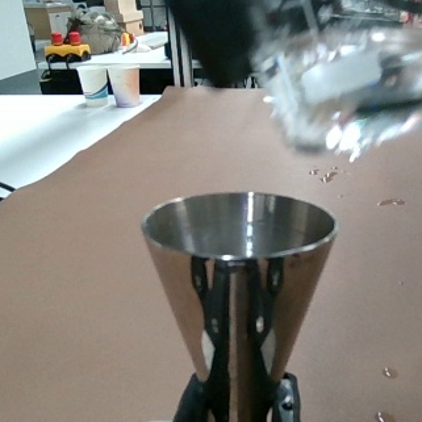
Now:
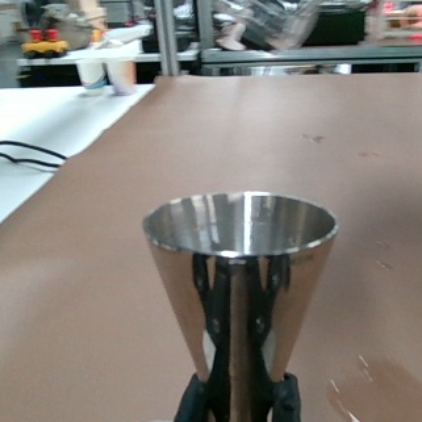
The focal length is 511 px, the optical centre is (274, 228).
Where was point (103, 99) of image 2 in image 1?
[102, 110]
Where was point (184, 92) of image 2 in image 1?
[192, 106]
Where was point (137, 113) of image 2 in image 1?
[129, 131]
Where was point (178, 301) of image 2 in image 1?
on the gripper
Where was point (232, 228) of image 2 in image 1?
moved
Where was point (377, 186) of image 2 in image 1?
[393, 253]
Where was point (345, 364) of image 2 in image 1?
out of view
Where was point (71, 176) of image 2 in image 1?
[10, 215]
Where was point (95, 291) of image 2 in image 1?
out of view
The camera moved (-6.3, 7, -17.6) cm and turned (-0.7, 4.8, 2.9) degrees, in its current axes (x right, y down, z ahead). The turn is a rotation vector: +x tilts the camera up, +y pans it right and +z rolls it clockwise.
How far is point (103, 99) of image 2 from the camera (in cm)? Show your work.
Same point in image 1: (102, 110)
Lens distortion: small
Corrected for the turn = (102, 110) rotated by (0.7, -4.8, -2.9) degrees = (46, 110)
Shift in x = 46 − 103 = -57 px
Pixels from centre = 46 − 274 = -228 px
Depth = (focal length × move right − pixels from centre × move ahead) / shift = (511 × (-6.3) − (-228) × (-17.6)) / (-57) = (-3219.3 − 4012.8) / (-57) = -7232.1 / (-57) = 126.9 cm
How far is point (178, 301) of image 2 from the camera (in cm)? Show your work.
Same point in image 1: it moves with the camera, so can't triangulate
Depth by eye ≈ 11.6 cm
